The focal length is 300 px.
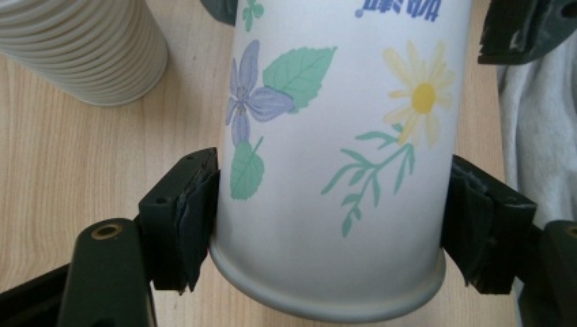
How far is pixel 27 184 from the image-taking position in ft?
0.59

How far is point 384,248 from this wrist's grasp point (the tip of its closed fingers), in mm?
49

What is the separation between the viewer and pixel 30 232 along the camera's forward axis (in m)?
0.17

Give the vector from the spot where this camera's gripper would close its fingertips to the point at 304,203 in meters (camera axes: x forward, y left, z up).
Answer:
(-0.047, 0.006, -0.001)

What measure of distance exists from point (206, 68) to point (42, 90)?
104mm

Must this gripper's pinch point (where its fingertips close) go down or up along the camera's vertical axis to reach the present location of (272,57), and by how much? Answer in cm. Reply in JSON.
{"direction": "up", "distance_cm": 3.0}

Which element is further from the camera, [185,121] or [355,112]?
[185,121]

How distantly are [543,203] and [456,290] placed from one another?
87mm

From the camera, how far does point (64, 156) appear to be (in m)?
0.18

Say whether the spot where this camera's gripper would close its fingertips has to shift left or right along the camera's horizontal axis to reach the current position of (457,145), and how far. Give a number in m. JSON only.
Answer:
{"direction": "right", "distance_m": 0.110}

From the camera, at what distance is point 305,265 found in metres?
0.07

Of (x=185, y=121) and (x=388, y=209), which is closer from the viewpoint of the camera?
(x=388, y=209)

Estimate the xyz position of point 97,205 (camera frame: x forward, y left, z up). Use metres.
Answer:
(0.180, 0.118, -0.025)

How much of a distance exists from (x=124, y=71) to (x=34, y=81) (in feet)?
0.25

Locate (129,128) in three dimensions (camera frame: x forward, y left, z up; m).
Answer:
(0.189, 0.102, 0.022)

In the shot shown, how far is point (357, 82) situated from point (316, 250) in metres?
0.04

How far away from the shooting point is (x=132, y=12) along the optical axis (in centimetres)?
14.5

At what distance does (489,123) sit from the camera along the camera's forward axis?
0.694ft

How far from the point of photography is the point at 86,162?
184 millimetres

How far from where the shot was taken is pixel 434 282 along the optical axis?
7.8cm

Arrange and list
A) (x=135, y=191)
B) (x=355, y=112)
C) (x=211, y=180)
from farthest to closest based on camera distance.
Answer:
(x=135, y=191)
(x=211, y=180)
(x=355, y=112)

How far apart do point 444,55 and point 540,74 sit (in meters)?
0.22

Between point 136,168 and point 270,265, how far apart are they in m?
0.15

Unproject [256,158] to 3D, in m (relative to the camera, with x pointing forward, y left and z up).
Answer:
(0.069, 0.008, 0.001)

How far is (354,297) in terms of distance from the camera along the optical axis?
0.07 metres

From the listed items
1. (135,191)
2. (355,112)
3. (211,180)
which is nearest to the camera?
(355,112)

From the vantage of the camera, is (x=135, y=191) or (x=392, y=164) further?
(x=135, y=191)
